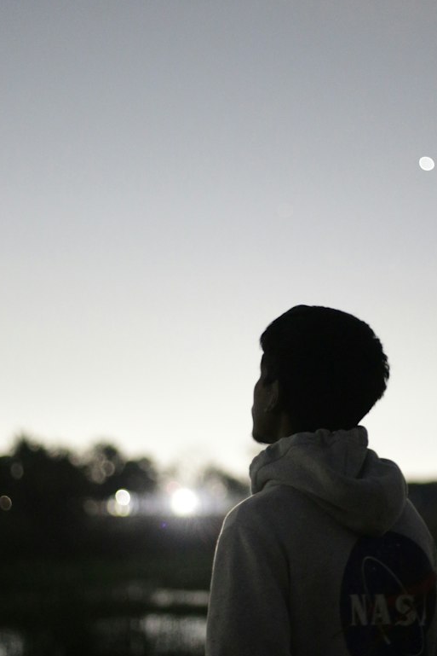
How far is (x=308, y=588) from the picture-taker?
173 centimetres

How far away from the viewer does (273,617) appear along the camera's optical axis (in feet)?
5.51

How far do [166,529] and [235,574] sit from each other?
150 ft

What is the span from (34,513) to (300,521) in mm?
44652

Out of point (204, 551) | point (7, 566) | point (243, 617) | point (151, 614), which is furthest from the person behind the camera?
point (204, 551)

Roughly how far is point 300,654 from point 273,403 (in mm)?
522

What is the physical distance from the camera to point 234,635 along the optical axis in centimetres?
168

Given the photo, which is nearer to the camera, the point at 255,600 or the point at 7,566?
the point at 255,600

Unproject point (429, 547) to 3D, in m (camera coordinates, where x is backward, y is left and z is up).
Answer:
(-1.98, -0.46, -0.48)

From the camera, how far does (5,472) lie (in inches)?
2158

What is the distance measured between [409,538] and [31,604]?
15.2 metres

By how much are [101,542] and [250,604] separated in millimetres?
43005

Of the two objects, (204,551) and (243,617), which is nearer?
(243,617)

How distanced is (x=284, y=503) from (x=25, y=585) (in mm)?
16680

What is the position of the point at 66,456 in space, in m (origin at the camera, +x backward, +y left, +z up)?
(-55.43, 8.98, -7.70)

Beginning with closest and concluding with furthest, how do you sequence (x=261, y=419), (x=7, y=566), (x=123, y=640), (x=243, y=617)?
(x=243, y=617)
(x=261, y=419)
(x=123, y=640)
(x=7, y=566)

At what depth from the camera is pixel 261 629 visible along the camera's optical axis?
5.48 ft

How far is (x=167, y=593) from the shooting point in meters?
29.1

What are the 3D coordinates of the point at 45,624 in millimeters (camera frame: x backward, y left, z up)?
(-14840, 2761, -4758)

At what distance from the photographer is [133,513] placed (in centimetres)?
5466

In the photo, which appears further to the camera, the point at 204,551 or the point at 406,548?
the point at 204,551

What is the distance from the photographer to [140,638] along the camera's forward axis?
1462 cm

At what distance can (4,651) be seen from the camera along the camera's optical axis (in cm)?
1615
